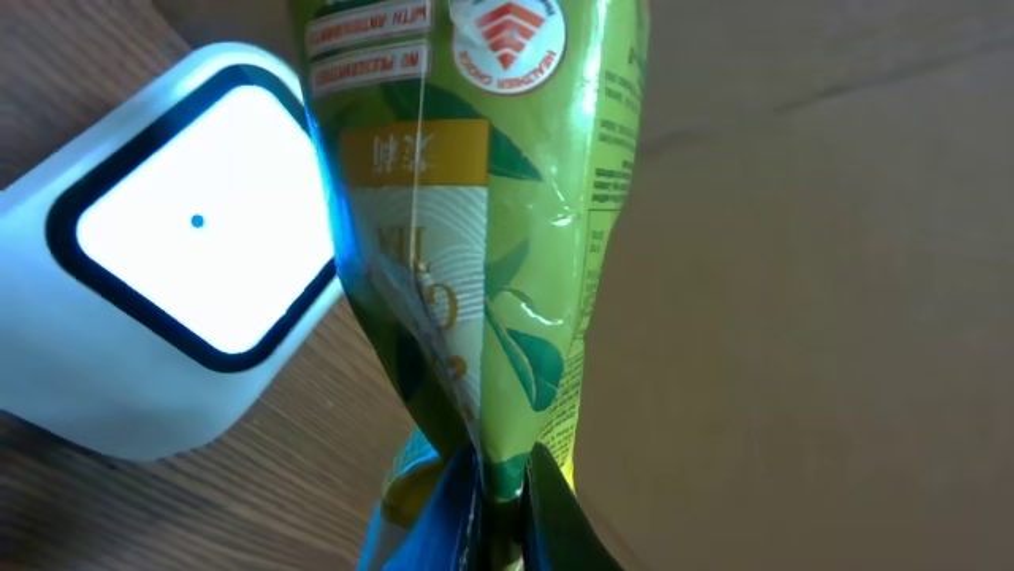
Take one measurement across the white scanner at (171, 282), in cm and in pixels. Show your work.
True size ≈ 12.4 cm
Edge pixels: (171, 67), (171, 456)
Size in the image = 456 − 67 = 389 px
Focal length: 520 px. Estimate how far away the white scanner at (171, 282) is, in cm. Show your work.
Distance from the camera = focal length × true size ÷ size in the image = 520 × 12.4 ÷ 389 = 16.6 cm
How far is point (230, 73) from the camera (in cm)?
15.9
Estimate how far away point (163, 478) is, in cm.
20.0
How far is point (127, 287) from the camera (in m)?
0.144
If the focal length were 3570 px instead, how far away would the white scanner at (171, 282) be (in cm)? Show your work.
Distance from the camera = focal length × true size ÷ size in the image = 3570 × 12.4 ÷ 389 = 113.8 cm
